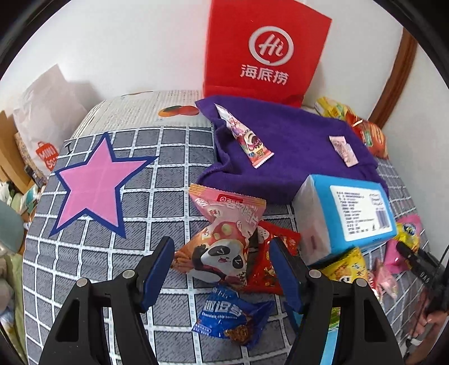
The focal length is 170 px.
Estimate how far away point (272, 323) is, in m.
0.128
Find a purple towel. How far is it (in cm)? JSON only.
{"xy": [297, 134], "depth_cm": 29.9}
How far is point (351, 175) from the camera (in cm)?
26.1
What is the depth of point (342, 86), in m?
0.376
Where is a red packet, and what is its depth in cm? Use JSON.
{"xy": [262, 280], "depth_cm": 14.2}
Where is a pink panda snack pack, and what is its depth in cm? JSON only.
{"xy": [215, 255], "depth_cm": 12.3}
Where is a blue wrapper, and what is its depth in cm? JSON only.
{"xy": [226, 316], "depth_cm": 11.9}
